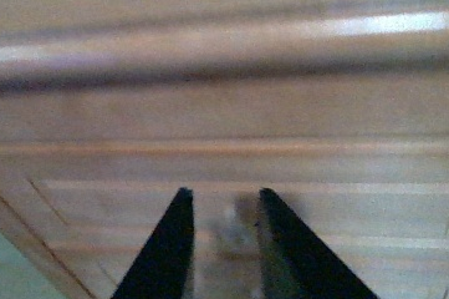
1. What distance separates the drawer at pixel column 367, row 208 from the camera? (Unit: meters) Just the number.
0.297
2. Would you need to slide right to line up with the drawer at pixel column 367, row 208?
Yes
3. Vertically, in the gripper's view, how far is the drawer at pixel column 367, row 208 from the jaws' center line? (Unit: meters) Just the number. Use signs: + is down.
0.138
